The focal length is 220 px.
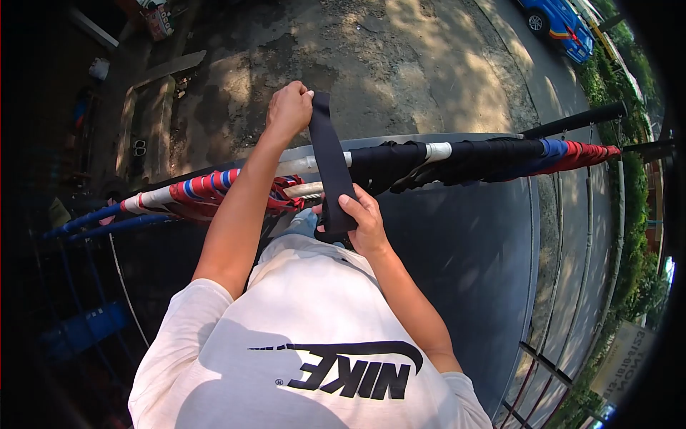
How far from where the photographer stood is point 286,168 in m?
0.361

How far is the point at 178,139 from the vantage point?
93.34 inches

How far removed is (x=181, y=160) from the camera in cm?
231.1

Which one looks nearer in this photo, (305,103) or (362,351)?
(362,351)

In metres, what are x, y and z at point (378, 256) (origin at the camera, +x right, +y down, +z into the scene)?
(0.055, 0.083, 0.363)

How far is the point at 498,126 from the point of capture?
2672mm

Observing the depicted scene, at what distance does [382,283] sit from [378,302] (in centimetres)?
5.3

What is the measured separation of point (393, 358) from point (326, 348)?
80mm

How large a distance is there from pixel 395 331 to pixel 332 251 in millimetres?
265

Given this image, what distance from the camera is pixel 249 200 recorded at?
29.0 centimetres

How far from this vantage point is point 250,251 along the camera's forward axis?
0.314m

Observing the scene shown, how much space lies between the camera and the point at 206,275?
0.844 ft

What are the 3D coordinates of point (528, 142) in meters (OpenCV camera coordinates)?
(0.472, -0.169, 0.401)

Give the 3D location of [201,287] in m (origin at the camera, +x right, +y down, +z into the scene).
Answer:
(-0.183, 0.100, 0.221)

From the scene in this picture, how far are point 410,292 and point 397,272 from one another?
0.147 ft

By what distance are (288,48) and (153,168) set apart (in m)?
2.557

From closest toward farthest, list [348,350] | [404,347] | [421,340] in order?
[348,350] → [404,347] → [421,340]

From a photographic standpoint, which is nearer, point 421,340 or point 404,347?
point 404,347

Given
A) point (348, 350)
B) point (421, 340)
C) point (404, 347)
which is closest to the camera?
point (348, 350)

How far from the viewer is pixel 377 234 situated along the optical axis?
0.339 meters

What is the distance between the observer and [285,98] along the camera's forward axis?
12.53 inches

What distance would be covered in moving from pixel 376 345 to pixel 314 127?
1.150 ft
